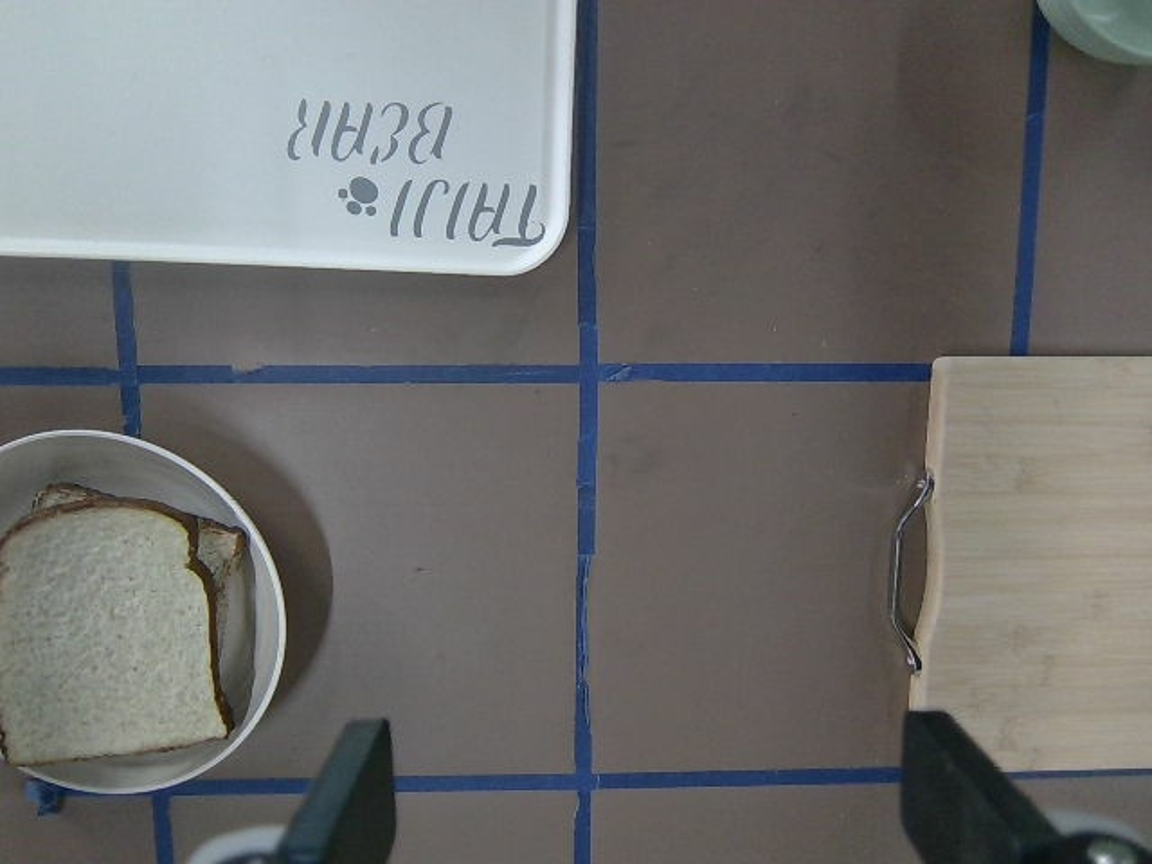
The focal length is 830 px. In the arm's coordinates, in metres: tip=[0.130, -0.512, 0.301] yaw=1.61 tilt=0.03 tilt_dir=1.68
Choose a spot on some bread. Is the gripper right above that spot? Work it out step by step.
Bread: pixel (110, 661)
Spot straight below the gripper: (588, 488)
Gap right in the image ≈ -0.243 m
Gap up in the image ≈ -0.076 m
Image right, in the arm's axes = (cos(yaw), sin(yaw)) = (cos(1.61), sin(1.61)) = (-0.039, 0.999)
Image up, in the arm's axes = (-sin(yaw), cos(yaw)) = (-0.999, -0.039)
Move = gap right · image right + gap up · image up = -0.243 · (-0.039, 0.999) + (-0.076) · (-0.999, -0.039) = (0.085, -0.240) m
Target = tip + move = (0.130, -0.512) + (0.085, -0.240) = (0.215, -0.752) m
Length of the move = √(0.085² + (-0.240)²) = 0.255 m
Lined up (within 0.02 m)? 0.255 ≥ 0.02, so no
